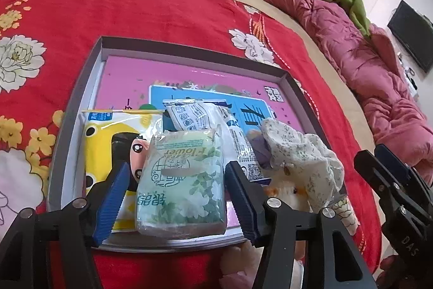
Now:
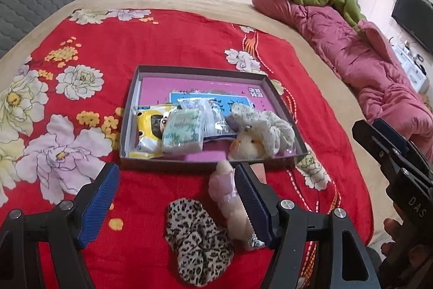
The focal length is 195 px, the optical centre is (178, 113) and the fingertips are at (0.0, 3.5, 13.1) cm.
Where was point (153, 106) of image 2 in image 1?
[118, 114]
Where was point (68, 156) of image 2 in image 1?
out of view
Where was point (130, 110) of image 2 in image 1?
[76, 117]
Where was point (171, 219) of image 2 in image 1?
out of view
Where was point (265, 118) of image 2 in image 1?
[321, 155]
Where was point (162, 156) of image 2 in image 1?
[133, 233]
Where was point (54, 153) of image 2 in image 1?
out of view
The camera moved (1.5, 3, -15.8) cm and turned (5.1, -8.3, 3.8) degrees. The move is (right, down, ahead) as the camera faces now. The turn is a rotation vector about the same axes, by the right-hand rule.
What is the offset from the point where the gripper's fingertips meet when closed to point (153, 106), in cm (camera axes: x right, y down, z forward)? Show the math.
Match in image 1: (118, 114)
Lens distortion: small
Corrected for the turn = (118, 114) rotated by (-5.1, 8.3, -3.8) degrees = (148, 134)
Disparity in y = 134 - 106 = 28 px
Pixels from centre = 134 - 113 = 21 px
Depth = (focal length * move down - pixels from centre * move ahead) / disparity = (195 * 3 - 21 * (-15.8)) / 28 = (585 - (-331.8)) / 28 = 916.8 / 28 = 32.7 cm
Right of the camera = (x - centre x) * depth / focal length = (153 - 178) * 32.7 / 195 = -4.2 cm
Down from the camera = (y - centre y) * depth / focal length = (106 - 113) * 32.7 / 195 = -1.2 cm
From the fingertips = (right, down, depth) - fingertips = (-4.2, -1.2, 32.7) - (0.0, 3.5, 13.1) = (-4.2, -4.7, 19.6) cm
Between the fingers? no
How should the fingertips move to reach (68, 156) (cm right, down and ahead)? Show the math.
Match in image 1: out of view, so can't triangulate
Depth ≈ 23.9 cm
Right of the camera ≈ -15.6 cm
Down from the camera ≈ 6.1 cm
From the fingertips = (right, down, depth) - fingertips = (-15.6, 6.1, 23.9) - (0.0, 3.5, 13.1) = (-15.6, 2.6, 10.8) cm
Between the fingers? no
